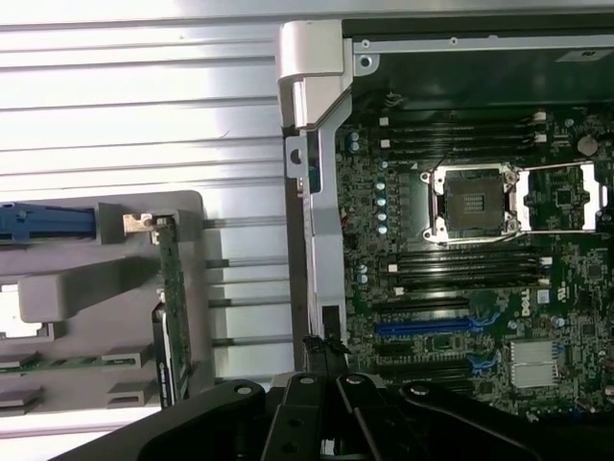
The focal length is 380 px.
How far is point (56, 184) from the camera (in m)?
0.368
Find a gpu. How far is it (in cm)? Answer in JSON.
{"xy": [173, 297], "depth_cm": 30.6}
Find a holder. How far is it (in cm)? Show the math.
Location: (86, 288)
Edge pixels: (85, 266), (93, 304)
Size in the image = √((93 - 85)² + (304 - 266)²) = 39 px
Physical size ≈ 2.8 cm
Depth = focal length · physical size / size in the image = 380 · 2.8 / 39 = 27.3 cm
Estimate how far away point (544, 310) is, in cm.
36.8
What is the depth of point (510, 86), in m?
0.302
